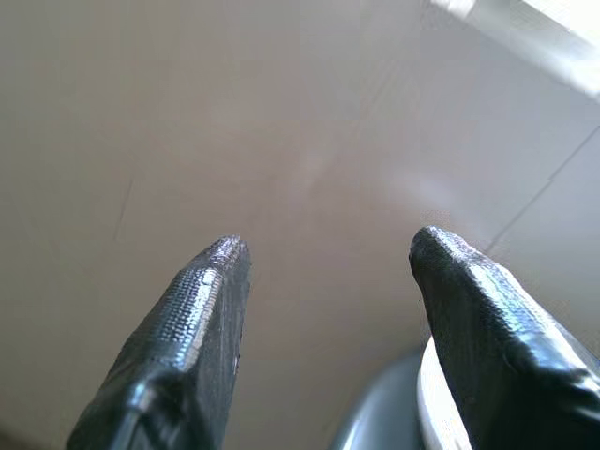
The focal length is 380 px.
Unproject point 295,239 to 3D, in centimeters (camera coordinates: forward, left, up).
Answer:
(44.2, 0.6, -2.3)

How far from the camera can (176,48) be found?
374 millimetres

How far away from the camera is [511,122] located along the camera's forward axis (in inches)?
14.05

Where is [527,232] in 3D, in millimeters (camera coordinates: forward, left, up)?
(399, -238, -14)

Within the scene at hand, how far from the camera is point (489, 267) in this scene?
0.074 meters

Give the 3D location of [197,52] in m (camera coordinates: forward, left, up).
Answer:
(0.372, 0.102, 0.164)

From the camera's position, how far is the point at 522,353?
0.058 metres

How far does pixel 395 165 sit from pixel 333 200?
75mm

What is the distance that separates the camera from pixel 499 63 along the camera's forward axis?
1.108 feet

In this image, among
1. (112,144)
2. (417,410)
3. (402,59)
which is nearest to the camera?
(417,410)

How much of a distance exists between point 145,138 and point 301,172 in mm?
178

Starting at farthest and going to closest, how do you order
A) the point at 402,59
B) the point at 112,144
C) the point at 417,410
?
1. the point at 112,144
2. the point at 402,59
3. the point at 417,410

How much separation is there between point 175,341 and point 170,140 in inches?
15.42

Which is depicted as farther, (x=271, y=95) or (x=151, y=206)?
(x=151, y=206)

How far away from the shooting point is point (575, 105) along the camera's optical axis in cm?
34.5

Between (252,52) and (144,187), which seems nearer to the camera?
(252,52)

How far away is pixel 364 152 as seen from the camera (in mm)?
388

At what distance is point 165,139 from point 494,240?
0.374 metres

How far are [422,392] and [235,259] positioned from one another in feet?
0.574

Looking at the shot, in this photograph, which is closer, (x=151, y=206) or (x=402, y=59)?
(x=402, y=59)

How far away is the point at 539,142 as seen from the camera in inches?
14.22

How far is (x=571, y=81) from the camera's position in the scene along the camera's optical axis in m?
0.338
